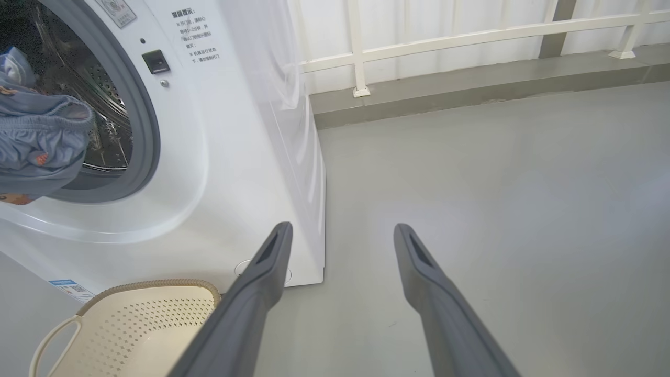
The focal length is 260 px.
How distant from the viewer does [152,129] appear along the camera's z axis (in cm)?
31.8

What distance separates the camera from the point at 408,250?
0.083 m

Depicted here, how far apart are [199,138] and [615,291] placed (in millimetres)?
729

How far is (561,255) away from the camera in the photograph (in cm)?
50.4

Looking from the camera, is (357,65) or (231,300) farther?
(357,65)

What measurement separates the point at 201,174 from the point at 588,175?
0.903 metres

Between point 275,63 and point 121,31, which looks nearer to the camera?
point 121,31

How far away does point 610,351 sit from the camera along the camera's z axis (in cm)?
36.9

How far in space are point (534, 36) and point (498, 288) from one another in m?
1.178

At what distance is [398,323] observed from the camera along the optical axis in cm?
46.5

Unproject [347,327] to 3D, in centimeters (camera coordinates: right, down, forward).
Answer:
(2.0, 25.9, 47.5)

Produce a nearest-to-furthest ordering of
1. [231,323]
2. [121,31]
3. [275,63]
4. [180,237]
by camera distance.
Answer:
[231,323] → [121,31] → [275,63] → [180,237]

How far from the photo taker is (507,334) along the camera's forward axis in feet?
1.375

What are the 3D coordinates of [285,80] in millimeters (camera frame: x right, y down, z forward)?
(-86, -182, 427)

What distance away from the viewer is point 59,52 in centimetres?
49.7

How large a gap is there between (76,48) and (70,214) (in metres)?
0.380

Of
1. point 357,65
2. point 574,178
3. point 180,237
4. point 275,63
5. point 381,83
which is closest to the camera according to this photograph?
point 275,63

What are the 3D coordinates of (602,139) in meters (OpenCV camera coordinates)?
(0.813, -0.154, 0.747)

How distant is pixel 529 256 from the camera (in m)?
0.516

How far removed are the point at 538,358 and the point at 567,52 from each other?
1386mm

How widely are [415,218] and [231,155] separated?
18.86 inches

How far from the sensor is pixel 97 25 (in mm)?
241

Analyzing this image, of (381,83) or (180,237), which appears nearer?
(180,237)
